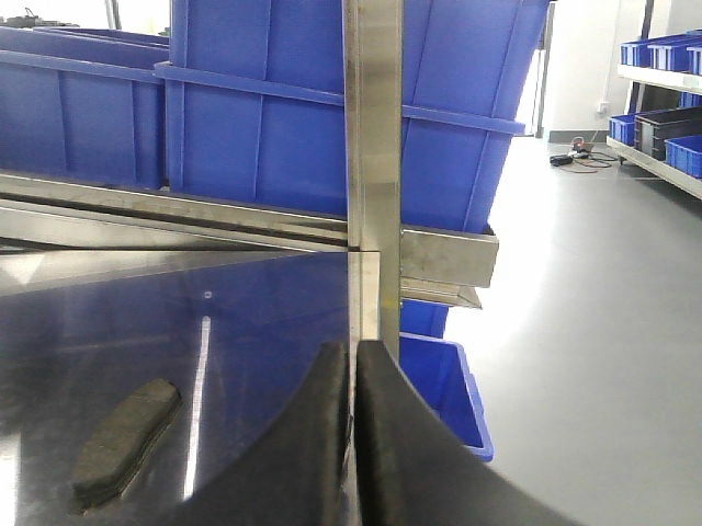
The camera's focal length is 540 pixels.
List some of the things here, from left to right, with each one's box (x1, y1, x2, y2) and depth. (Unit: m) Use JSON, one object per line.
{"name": "blue plastic bin", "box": [0, 28, 167, 188], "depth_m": 0.745}
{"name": "blue plastic bin", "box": [33, 26, 169, 48], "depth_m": 1.032}
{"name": "dark brown oblong object", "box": [71, 379, 181, 510], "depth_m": 0.330}
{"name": "blue plastic bin", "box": [157, 0, 548, 233], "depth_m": 0.691}
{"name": "blue plastic bin", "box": [400, 334, 495, 461], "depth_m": 1.269}
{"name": "blue plastic bin", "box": [400, 300, 449, 338], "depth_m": 1.346}

